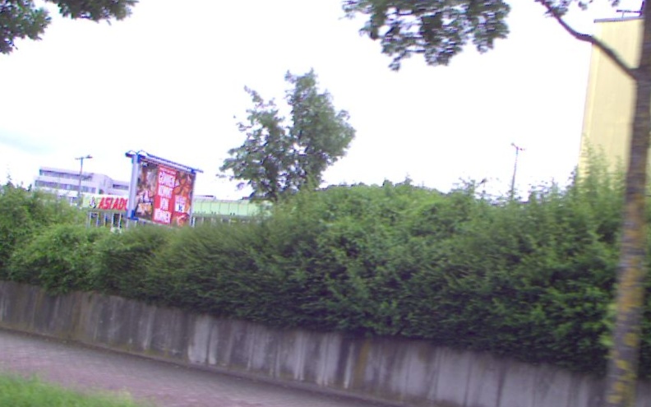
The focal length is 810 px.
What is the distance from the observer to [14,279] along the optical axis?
17283mm

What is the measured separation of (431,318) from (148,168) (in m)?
28.1

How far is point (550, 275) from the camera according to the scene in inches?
410

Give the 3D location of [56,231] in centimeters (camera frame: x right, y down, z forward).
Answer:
(-545, 57, 1677)

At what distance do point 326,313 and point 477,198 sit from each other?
2.89 meters

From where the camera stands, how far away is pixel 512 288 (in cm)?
1078

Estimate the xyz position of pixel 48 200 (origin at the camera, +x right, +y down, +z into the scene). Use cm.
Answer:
(-609, -3, 1833)

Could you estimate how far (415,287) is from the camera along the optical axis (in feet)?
38.4

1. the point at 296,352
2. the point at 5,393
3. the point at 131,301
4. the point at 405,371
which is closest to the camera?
the point at 5,393

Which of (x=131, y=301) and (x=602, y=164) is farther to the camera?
(x=131, y=301)

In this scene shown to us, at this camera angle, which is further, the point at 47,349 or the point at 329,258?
the point at 47,349

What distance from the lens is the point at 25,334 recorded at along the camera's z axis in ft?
54.1

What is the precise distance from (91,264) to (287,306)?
515 centimetres

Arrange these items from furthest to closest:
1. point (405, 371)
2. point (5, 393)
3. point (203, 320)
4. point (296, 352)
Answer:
1. point (203, 320)
2. point (296, 352)
3. point (405, 371)
4. point (5, 393)

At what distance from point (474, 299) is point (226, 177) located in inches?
224

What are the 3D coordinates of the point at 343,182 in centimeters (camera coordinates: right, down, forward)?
(30, -32, 1369)

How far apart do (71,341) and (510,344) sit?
9188 mm

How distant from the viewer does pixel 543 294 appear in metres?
10.5

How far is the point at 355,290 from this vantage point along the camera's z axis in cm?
1223

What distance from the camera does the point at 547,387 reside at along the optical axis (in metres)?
10.7

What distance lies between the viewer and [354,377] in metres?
12.4

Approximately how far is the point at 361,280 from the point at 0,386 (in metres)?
5.49

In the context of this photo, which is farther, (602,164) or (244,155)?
(244,155)
